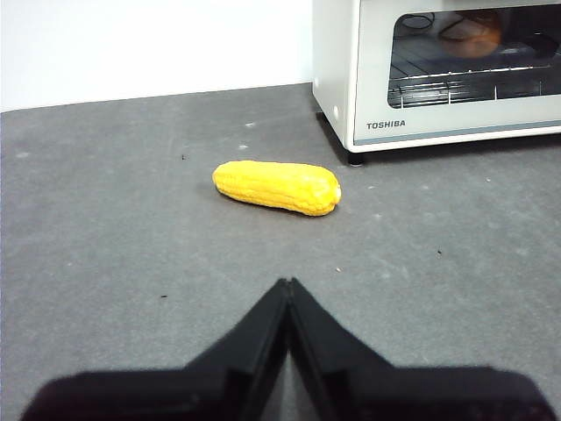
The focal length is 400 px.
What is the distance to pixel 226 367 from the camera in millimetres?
78

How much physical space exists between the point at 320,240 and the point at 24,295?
0.233 metres

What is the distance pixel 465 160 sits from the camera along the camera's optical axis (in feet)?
1.471

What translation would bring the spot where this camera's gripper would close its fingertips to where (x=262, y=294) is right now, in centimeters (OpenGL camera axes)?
(-1.9, -3.2, -16.9)

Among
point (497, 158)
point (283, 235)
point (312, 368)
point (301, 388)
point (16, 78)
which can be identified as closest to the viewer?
point (312, 368)

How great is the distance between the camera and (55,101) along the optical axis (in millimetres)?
678

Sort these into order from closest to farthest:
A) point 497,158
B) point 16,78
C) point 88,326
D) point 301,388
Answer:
point 301,388 → point 88,326 → point 497,158 → point 16,78

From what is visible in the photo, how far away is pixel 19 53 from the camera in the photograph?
63.0cm

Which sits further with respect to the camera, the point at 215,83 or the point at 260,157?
the point at 215,83

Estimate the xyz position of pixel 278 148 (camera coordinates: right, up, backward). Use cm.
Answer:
(-1.1, 7.9, -50.4)

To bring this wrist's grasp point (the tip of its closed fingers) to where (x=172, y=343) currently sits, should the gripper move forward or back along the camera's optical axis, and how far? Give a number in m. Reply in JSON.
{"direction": "forward", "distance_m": 0.136}

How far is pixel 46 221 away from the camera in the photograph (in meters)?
0.384

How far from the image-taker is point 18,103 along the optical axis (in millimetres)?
668

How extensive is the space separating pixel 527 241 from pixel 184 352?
27.9 centimetres

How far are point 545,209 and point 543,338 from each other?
0.523 ft

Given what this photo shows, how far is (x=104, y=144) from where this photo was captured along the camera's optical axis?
537 mm

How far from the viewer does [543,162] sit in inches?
17.10

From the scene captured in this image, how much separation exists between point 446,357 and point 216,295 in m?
0.159

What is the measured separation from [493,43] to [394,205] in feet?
0.600

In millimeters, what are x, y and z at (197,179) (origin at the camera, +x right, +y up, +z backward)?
(-100, 35, -445)

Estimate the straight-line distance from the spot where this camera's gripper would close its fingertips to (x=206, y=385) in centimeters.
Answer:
7.0

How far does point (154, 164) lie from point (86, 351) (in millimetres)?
268

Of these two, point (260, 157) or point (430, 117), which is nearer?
point (430, 117)

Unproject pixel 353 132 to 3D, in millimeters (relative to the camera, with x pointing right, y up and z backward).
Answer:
(70, 83, -419)

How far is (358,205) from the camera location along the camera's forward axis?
1.260ft

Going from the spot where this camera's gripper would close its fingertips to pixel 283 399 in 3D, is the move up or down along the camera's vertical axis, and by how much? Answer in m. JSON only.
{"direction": "down", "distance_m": 0.076}
